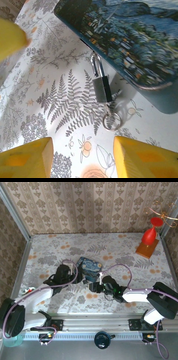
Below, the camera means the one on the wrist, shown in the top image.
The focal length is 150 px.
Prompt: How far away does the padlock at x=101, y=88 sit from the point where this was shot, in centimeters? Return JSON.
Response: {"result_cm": 15}

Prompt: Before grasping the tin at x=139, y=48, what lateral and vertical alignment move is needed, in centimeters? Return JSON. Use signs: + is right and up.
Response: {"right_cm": 4, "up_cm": 6}

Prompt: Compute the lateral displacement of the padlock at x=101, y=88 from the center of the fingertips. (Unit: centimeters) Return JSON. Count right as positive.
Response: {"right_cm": 2}

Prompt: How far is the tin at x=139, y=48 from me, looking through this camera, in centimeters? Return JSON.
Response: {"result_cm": 9}

